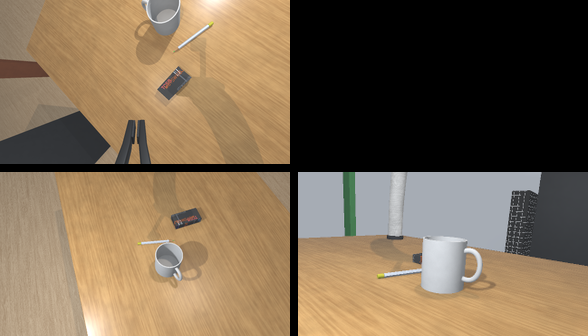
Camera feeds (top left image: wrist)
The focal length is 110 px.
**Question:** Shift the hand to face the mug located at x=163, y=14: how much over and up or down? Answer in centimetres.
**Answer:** Right by 7.3cm, then up by 10.8cm

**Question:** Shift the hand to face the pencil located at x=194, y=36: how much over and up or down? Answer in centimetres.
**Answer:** Right by 16.7cm, then up by 4.9cm

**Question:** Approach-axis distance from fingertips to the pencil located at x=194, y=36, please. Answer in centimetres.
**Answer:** 29.1cm

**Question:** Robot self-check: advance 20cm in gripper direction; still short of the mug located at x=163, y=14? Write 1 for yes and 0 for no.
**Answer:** 1

